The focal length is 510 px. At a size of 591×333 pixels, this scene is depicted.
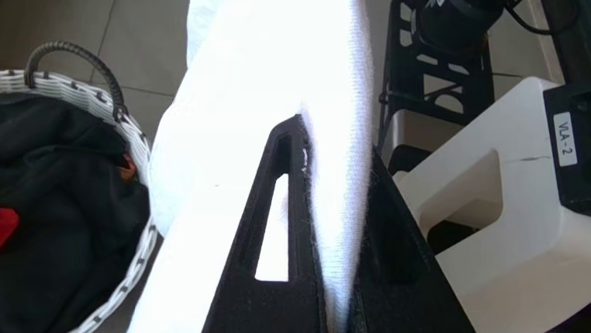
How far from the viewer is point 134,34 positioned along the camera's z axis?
3.723 feet

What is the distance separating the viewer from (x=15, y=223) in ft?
1.95

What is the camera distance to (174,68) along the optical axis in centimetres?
113.2

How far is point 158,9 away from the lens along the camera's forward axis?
1177 millimetres

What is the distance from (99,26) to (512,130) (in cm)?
99.0

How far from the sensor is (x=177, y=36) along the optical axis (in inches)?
46.13

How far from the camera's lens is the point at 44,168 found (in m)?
0.65

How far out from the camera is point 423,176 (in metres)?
0.52

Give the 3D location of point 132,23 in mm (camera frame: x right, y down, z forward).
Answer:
(-381, -332, 1145)

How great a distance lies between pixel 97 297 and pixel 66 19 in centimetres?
75.0

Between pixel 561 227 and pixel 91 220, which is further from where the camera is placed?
pixel 91 220

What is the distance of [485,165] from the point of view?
17.20 inches

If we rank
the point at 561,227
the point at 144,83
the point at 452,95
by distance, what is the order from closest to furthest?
the point at 561,227, the point at 452,95, the point at 144,83

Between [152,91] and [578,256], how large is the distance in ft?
3.08

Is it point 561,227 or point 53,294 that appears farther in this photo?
point 53,294

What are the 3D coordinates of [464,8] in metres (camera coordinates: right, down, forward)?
(0.213, -0.201, 0.642)

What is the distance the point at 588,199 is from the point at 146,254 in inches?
19.19
